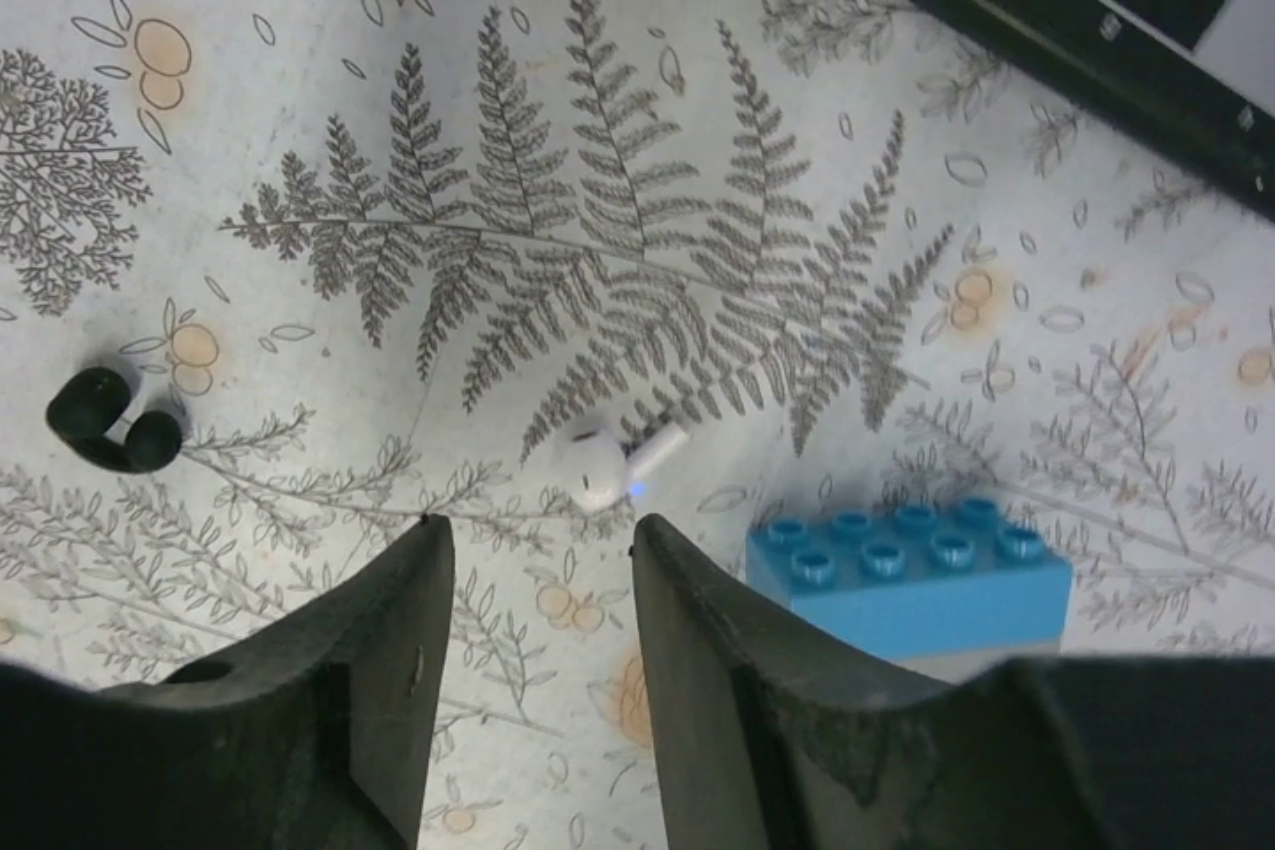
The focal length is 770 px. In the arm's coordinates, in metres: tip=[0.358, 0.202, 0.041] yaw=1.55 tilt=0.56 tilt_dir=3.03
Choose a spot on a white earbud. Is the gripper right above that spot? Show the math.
White earbud: pixel (602, 470)
Where the gripper would land: (535, 462)
Offset right in the image ~ 0.016 m
Offset up in the image ~ -0.003 m
Image right, in the arm's axes = (cos(yaw), sin(yaw)) = (cos(1.55), sin(1.55)) = (0.021, 1.000)
Image up, in the arm's axes = (-sin(yaw), cos(yaw)) = (-1.000, 0.021)
Move = offset right * image right + offset up * image up = 0.016 * (0.021, 1.000) + (-0.003) * (-1.000, 0.021) = (0.003, 0.016) m
Target = tip + move = (0.358, 0.202) + (0.003, 0.016) = (0.361, 0.218) m
Length of the move = sqrt(0.003**2 + 0.016**2) = 0.016 m
Lined up (within 0.02 m)? 0.016 < 0.02, so yes
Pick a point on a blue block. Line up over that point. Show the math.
Blue block: pixel (921, 579)
Where the gripper would land: (535, 462)
Offset right in the image ~ 0.082 m
Offset up in the image ~ -0.019 m
Image right, in the arm's axes = (cos(yaw), sin(yaw)) = (cos(1.55), sin(1.55)) = (0.021, 1.000)
Image up, in the arm's axes = (-sin(yaw), cos(yaw)) = (-1.000, 0.021)
Move = offset right * image right + offset up * image up = 0.082 * (0.021, 1.000) + (-0.019) * (-1.000, 0.021) = (0.021, 0.082) m
Target = tip + move = (0.358, 0.202) + (0.021, 0.082) = (0.379, 0.284) m
Length of the move = sqrt(0.021**2 + 0.082**2) = 0.085 m
Lined up before the move (within 0.02 m)? 0.085 >= 0.02, so no
